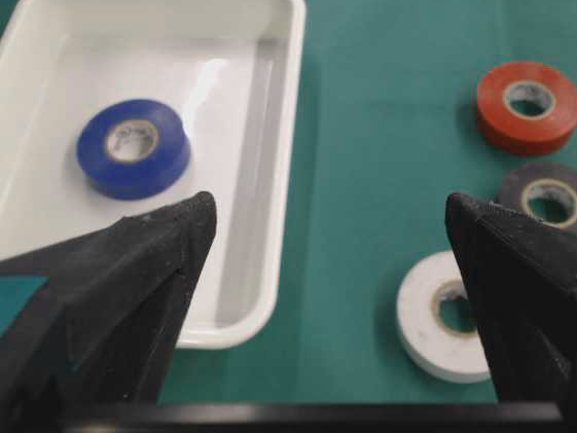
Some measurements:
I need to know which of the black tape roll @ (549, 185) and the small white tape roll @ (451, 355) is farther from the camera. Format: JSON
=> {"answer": "black tape roll"}
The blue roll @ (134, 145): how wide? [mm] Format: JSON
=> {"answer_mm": 73}
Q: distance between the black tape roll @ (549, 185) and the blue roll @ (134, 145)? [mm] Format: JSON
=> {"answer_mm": 290}
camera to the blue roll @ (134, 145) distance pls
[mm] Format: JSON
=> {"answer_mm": 471}
